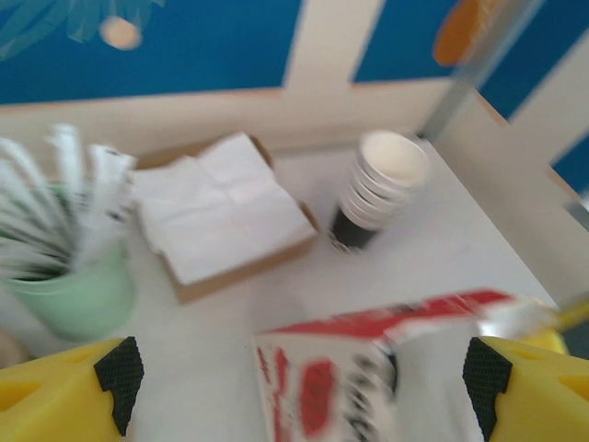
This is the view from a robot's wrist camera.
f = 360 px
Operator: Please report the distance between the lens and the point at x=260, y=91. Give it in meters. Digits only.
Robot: 0.562
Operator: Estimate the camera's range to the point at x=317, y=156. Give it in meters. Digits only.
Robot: 0.686
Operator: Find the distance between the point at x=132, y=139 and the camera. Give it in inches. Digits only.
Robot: 21.1
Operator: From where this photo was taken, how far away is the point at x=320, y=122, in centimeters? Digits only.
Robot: 67.5
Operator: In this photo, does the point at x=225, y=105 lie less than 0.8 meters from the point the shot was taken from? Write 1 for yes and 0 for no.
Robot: 1
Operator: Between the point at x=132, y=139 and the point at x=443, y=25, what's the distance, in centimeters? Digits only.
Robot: 53.7
